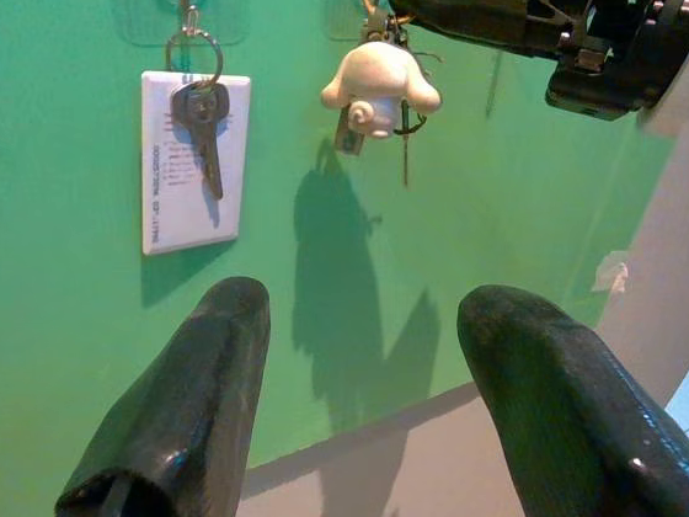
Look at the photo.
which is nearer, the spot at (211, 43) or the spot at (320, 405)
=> The spot at (211, 43).
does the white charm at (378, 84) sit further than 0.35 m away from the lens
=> no
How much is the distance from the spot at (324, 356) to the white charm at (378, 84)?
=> roughly 0.198 m
